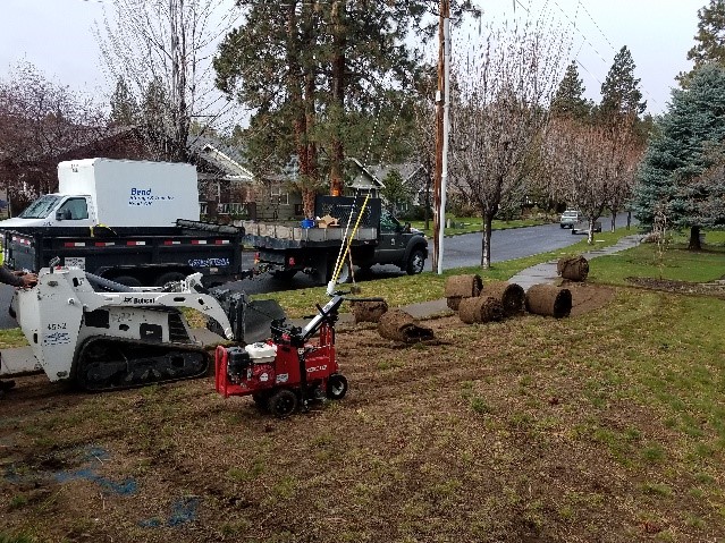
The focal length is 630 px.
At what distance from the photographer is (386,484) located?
5.74 metres

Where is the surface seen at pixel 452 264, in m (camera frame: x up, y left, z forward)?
(0.27, -3.53, 24.69)

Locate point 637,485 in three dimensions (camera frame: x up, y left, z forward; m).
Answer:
(-2.04, -2.61, 5.96)

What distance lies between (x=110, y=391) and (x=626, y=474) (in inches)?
244

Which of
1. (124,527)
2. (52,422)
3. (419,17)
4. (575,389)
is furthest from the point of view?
(419,17)

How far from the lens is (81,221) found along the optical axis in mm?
15938

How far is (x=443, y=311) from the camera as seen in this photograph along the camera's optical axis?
14.0m

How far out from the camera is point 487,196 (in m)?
19.8

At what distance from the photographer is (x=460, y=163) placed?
1989 cm

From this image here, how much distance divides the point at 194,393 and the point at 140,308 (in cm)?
133

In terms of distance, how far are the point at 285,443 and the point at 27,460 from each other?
251 centimetres

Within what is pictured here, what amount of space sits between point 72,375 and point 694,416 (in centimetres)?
786

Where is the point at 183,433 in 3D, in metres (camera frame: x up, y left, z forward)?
(-1.78, 1.96, 6.86)

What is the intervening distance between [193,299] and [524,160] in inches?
561

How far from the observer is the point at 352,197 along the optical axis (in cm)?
1858

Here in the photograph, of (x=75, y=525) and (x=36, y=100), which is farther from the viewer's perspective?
(x=36, y=100)

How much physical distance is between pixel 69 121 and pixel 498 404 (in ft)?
92.5

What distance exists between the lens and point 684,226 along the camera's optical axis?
91.8ft

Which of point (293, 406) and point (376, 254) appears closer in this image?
point (293, 406)

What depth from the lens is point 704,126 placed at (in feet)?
92.3

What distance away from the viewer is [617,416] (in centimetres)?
777

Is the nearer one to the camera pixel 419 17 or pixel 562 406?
pixel 562 406

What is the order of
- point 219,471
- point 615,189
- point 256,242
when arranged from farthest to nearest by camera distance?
point 615,189
point 256,242
point 219,471
